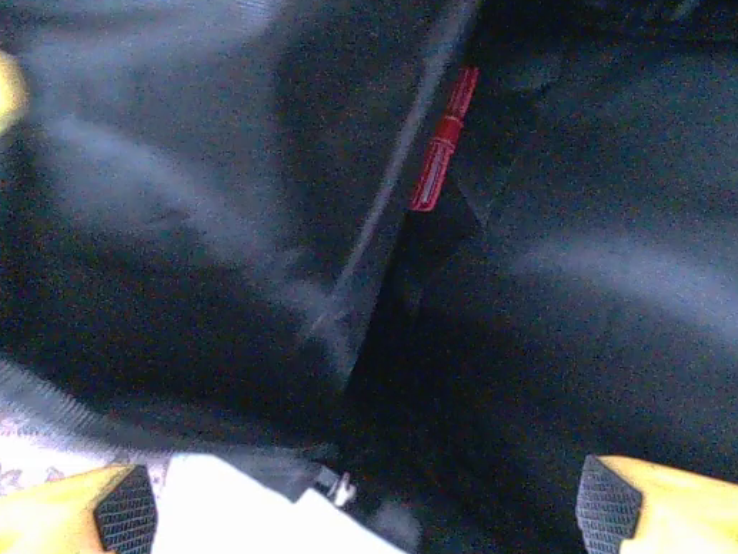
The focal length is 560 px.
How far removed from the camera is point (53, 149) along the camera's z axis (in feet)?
0.464

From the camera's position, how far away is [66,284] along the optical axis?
0.504ft

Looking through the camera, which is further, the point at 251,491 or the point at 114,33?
the point at 251,491

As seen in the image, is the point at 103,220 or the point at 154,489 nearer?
the point at 103,220

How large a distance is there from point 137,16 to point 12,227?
6.4cm

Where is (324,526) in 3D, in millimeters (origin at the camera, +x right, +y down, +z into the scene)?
(-35, 197, 440)

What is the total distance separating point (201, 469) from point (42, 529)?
54.8 cm

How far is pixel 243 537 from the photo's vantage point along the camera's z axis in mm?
506

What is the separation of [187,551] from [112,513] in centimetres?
56.6

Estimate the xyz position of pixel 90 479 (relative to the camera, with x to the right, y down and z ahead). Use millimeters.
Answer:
(-42, 30, 82)

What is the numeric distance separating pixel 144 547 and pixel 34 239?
94 mm

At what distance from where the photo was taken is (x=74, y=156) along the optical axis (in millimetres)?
144

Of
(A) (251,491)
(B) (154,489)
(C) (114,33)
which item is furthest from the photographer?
(B) (154,489)

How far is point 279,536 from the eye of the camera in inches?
18.62

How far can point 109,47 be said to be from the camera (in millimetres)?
142

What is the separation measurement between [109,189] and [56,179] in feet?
0.042

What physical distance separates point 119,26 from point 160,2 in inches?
0.49

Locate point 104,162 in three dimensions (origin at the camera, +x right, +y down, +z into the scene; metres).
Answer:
(-0.071, -0.031, 0.147)

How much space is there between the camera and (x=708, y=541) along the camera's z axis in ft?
0.209

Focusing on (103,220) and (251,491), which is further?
(251,491)

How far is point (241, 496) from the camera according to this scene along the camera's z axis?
20.42 inches

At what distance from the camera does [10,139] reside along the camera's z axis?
13.1 centimetres

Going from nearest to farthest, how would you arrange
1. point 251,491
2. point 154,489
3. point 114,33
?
point 114,33, point 251,491, point 154,489
